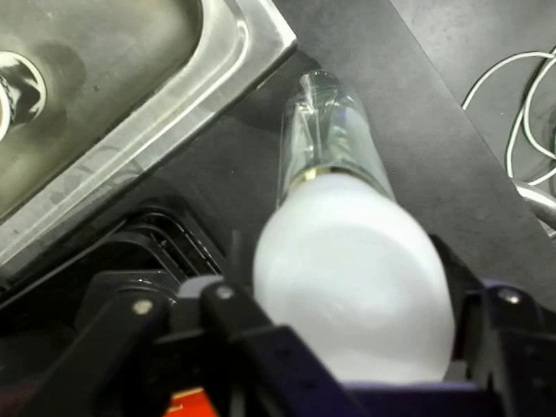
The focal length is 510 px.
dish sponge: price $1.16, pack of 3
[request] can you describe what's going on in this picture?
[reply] a gripper is over a dark grey counter, with a white rounded object close to the camera and a clear, shiny see-through piece just beyond it. a metal sink is in the upper left, with a black rack-like thing below it. a white cable lies on the grey surface at the right.
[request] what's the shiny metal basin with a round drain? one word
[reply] sink
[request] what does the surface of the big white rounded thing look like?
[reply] smooth and plain
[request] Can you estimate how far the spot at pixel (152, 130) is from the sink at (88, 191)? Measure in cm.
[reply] About 8 cm.
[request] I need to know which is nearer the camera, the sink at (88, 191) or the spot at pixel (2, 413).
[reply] The spot at pixel (2, 413).
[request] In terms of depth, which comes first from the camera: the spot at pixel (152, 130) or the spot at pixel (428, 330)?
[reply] The spot at pixel (428, 330).
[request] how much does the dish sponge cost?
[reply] the dish sponge costs $1.16.
